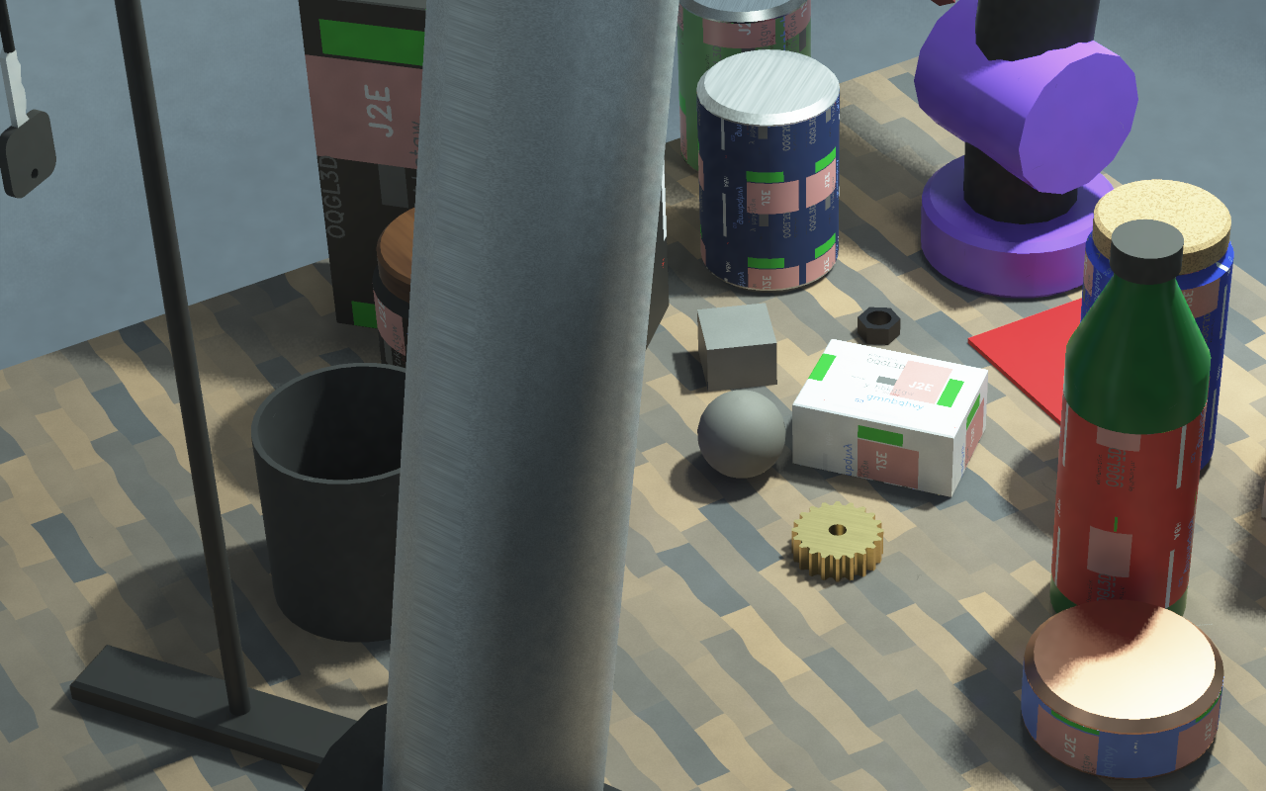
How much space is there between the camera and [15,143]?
3.308 ft

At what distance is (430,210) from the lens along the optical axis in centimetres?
88.1

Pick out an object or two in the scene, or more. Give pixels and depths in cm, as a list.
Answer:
- ball (741,433): 137.1 cm
- mug (332,518): 126.9 cm

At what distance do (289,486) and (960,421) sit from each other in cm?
32.5

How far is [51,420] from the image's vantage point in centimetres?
145.8

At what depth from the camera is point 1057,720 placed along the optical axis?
3.987 feet

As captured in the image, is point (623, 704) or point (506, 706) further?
point (623, 704)

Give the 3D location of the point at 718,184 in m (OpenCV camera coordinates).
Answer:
(0.045, -0.110, 1.495)

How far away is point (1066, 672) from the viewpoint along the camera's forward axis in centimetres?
122.6

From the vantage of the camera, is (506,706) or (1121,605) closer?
(506,706)

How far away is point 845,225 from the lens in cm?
157.6

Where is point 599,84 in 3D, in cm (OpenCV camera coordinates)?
(-1.0, -9.2, 84.7)

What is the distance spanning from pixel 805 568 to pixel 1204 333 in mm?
214

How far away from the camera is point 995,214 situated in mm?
1508

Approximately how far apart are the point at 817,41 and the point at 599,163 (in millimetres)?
2765

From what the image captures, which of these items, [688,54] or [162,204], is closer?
[162,204]

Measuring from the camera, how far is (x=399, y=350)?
1384mm

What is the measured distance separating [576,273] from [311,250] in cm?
240.3
